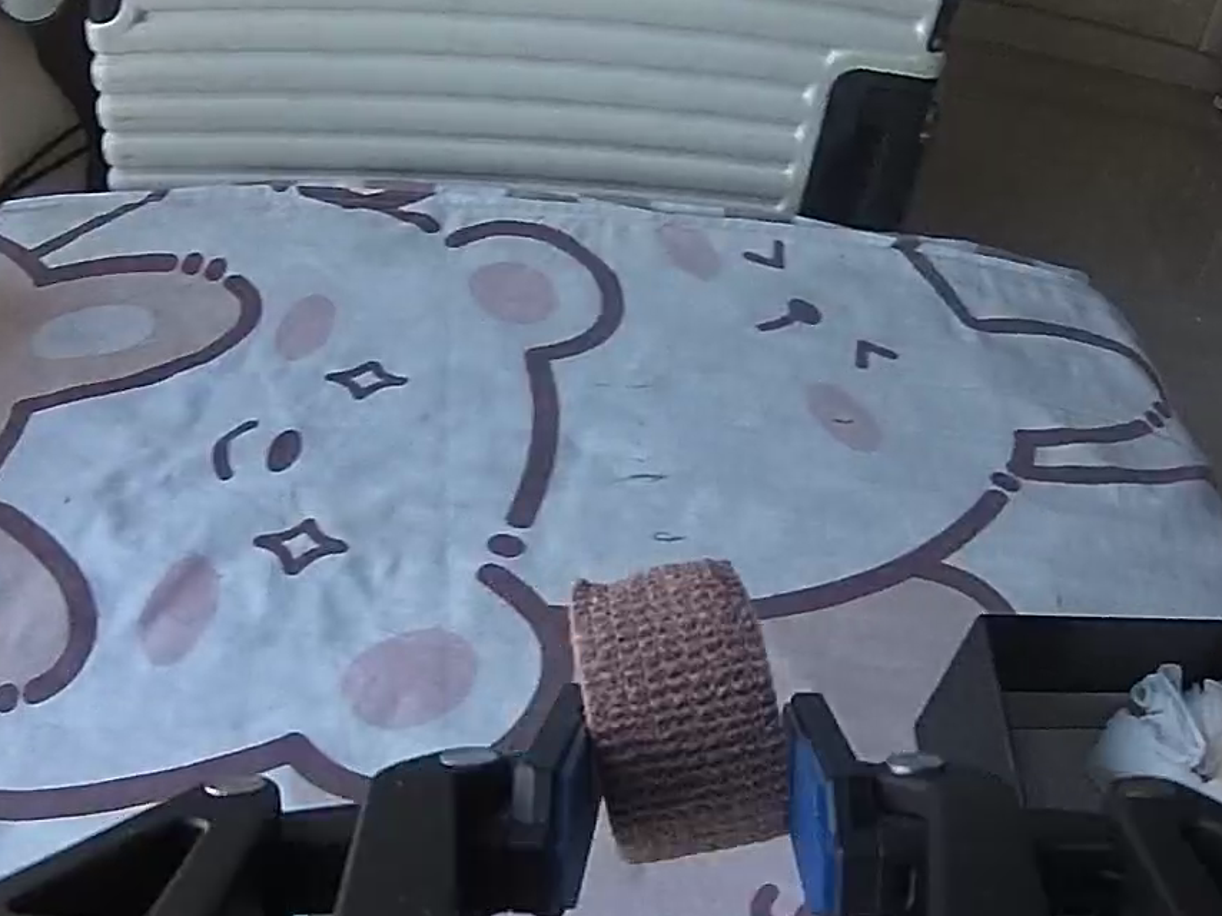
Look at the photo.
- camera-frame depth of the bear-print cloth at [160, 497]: 16 in
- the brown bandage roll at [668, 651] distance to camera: 5 in
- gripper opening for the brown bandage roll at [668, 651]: 1 in
